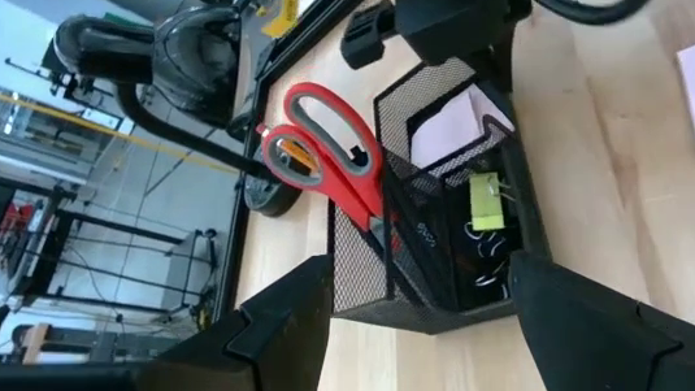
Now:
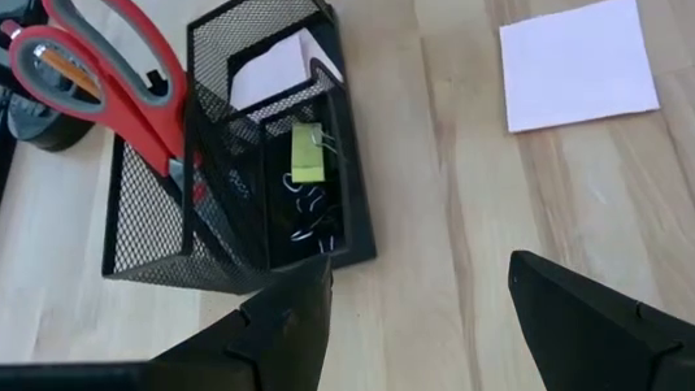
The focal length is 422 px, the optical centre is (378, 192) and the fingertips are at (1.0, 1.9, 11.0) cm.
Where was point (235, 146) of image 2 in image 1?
[418, 198]
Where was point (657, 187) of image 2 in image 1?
out of view
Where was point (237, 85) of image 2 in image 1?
[415, 143]
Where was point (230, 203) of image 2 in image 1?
[419, 251]
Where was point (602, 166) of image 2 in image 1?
out of view
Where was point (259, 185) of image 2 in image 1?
[442, 233]
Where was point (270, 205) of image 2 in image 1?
[455, 252]
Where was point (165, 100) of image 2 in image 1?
[366, 170]
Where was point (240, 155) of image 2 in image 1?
[423, 206]
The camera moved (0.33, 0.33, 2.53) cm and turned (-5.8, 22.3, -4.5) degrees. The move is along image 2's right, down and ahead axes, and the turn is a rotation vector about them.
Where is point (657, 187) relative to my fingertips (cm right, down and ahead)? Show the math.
In image 1: out of view, so can't triangulate
Depth ~ 20.2 cm
Right of the camera ~ 13.5 cm
Down from the camera ~ -0.2 cm
Offset = (right, down, depth) - fingertips = (13.5, -0.2, 20.2) - (1.0, 1.9, 11.0) = (12.5, -2.1, 9.2) cm
Is that point where the fingertips would close? no
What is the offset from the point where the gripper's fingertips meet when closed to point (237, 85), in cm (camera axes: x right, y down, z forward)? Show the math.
In image 1: (415, 143)
Lens distortion: small, but the point shifts too little to triangulate reliably
Depth ~ 32.2 cm
Right of the camera ~ -10.9 cm
Down from the camera ~ -8.3 cm
Offset = (right, down, depth) - fingertips = (-10.9, -8.3, 32.2) - (1.0, 1.9, 11.0) = (-11.9, -10.2, 21.2) cm
Is that point where the fingertips would close? no
